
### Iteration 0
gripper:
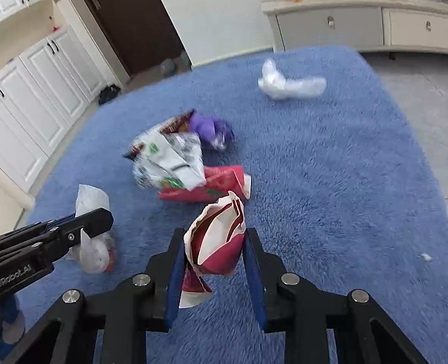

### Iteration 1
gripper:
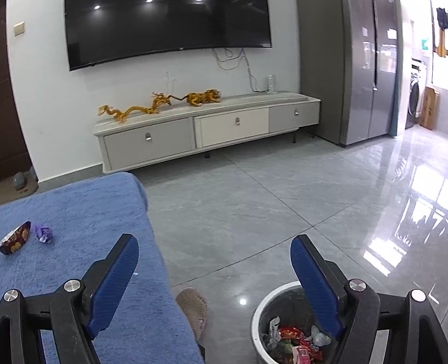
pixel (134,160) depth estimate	142.1 cm.
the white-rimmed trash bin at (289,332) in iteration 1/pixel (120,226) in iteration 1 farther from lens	The white-rimmed trash bin at (289,332) in iteration 1.
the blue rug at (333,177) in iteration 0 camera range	18.7 cm.
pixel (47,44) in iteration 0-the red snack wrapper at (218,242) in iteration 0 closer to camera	The red snack wrapper at (218,242) in iteration 0.
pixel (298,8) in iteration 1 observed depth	170.1 cm.
